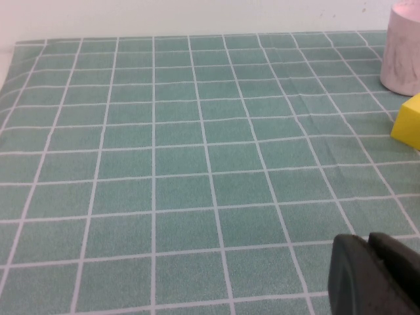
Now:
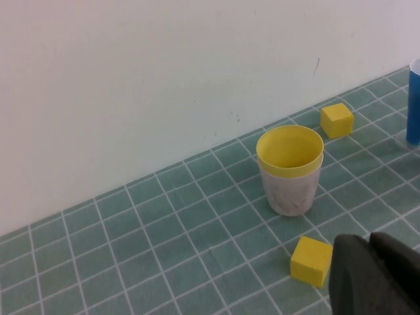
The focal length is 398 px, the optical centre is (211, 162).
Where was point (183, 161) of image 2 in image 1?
[290, 33]
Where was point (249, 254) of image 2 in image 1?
[345, 109]
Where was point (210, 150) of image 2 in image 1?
[323, 32]
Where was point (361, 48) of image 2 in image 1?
out of view
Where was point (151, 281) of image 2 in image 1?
[228, 101]
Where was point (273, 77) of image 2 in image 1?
out of view
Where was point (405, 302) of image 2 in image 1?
on the gripper
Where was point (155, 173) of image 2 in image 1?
[257, 33]
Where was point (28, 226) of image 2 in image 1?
[117, 37]
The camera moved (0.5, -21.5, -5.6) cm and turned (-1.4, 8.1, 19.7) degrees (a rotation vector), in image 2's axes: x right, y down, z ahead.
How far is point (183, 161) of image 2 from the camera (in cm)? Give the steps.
In image 1: (290, 33)
Lens distortion: small
With the camera's turn undone = (290, 33) rotated by (1.4, -8.1, -19.7) degrees = (185, 14)
Parallax in y = 14 − 161 = -147 px
Pixels from centre = 14 − 162 = -148 px
Depth = (focal length × move down − pixels from centre × move ahead) / parallax = (398 × (-21.5) − (-148) × (-5.6)) / (-147) = (-8557 − 828.8) / (-147) = -9385.8 / (-147) = 63.8 cm
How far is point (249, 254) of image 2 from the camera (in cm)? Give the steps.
In image 1: (345, 109)
Lens distortion: small
With the camera's turn undone = (345, 109) rotated by (1.4, -8.1, -19.7) degrees = (260, 70)
Parallax in y = 70 − 254 = -184 px
Pixels from centre = 70 − 162 = -92 px
Depth = (focal length × move down − pixels from centre × move ahead) / parallax = (398 × (-21.5) − (-92) × (-5.6)) / (-184) = (-8557 − 515.2) / (-184) = -9072.2 / (-184) = 49.3 cm
